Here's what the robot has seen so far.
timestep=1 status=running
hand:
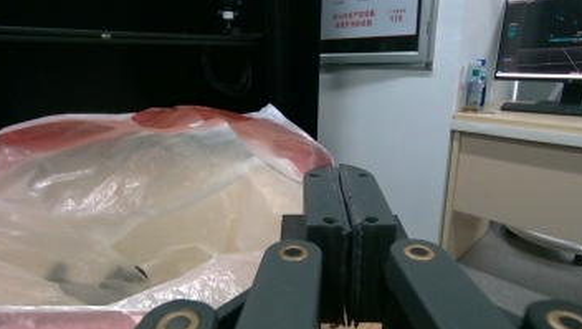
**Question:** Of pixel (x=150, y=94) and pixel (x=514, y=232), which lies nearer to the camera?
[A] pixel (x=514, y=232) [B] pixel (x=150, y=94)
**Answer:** B

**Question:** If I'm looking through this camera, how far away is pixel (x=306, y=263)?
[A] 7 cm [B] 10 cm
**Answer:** A

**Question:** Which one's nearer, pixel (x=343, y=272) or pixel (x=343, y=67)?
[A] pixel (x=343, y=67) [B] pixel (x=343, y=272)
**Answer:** B

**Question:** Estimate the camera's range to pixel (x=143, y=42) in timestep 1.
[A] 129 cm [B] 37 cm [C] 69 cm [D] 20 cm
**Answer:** A

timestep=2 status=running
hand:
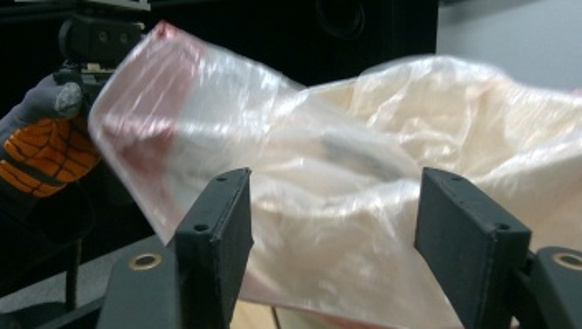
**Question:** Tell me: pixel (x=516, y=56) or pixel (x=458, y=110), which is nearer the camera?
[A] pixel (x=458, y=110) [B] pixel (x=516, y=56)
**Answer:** A

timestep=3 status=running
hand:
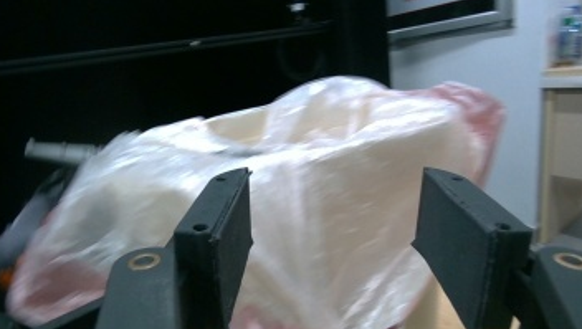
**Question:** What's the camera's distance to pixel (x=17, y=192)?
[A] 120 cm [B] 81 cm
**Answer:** A

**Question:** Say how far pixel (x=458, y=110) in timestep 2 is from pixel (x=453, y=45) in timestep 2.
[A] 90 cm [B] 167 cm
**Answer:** B

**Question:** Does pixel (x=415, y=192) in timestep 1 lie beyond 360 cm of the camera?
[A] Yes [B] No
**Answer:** B

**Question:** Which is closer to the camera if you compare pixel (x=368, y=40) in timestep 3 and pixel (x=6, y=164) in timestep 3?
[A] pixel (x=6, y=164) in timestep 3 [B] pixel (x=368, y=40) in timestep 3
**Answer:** A

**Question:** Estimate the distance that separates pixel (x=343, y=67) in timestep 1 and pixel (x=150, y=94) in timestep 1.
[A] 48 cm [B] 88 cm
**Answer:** B

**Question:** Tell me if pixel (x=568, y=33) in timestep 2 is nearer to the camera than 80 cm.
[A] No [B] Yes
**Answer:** A

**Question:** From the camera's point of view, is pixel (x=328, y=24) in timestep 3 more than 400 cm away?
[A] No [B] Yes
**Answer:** A

